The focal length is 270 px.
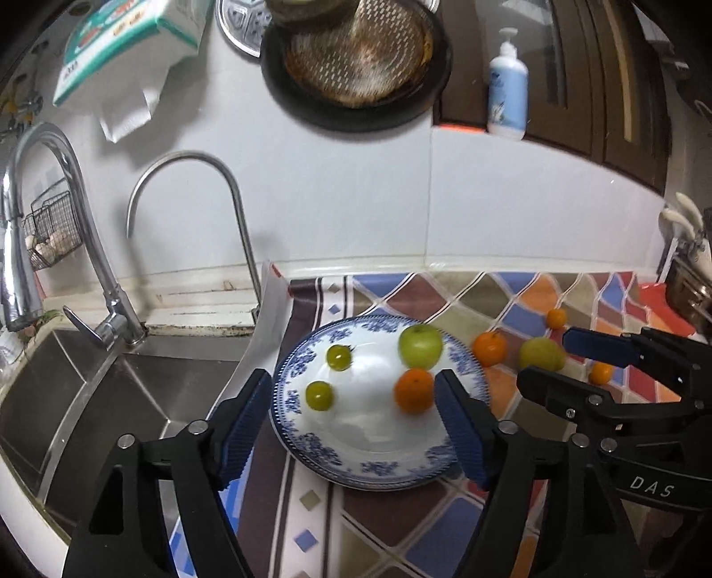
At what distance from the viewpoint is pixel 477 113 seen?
32.2 centimetres

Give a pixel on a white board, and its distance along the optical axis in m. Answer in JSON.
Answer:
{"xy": [272, 320], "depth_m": 0.324}

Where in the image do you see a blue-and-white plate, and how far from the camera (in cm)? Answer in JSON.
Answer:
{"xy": [312, 440], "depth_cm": 21.5}

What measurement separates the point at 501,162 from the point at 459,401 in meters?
0.360

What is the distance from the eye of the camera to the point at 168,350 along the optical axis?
35.3 centimetres

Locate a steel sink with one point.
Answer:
(89, 391)

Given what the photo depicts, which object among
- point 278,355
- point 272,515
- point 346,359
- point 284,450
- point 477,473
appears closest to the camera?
point 477,473

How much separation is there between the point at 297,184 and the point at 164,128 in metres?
0.233

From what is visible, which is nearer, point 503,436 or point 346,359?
point 503,436

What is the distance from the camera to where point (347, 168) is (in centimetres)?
32.4

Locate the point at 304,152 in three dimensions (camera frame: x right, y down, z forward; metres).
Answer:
(-0.063, -0.192, 0.310)

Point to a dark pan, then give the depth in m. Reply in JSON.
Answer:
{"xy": [356, 67], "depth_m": 0.213}

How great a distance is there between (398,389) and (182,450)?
20.1 centimetres

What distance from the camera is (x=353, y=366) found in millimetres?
297

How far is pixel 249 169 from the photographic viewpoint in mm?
319

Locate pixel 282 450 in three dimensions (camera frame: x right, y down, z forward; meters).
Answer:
(-0.064, 0.134, 0.215)

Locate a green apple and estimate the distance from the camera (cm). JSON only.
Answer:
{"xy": [419, 346], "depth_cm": 26.6}

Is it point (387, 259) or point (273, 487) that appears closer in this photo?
point (273, 487)

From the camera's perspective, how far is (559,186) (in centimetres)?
31.6

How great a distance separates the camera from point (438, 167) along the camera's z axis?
1.050 feet

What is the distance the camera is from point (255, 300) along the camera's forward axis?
0.414 metres

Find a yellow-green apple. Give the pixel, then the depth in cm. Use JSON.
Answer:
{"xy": [541, 354], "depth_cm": 24.1}

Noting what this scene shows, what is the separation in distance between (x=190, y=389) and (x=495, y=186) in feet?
1.646
